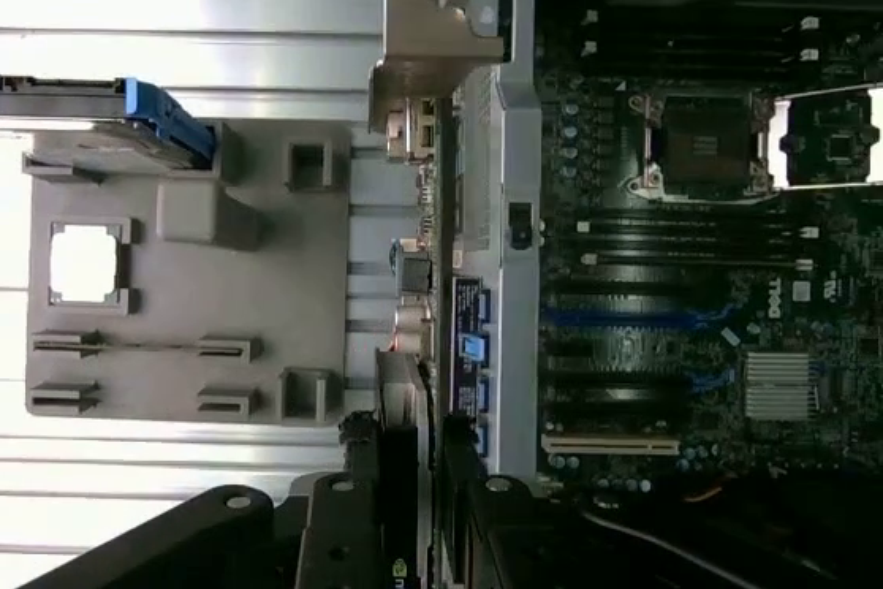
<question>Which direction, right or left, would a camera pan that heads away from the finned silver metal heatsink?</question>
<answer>Left.</answer>
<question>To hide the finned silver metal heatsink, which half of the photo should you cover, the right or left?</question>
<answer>Right.</answer>
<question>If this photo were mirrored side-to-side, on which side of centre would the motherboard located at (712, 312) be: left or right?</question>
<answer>Left.</answer>
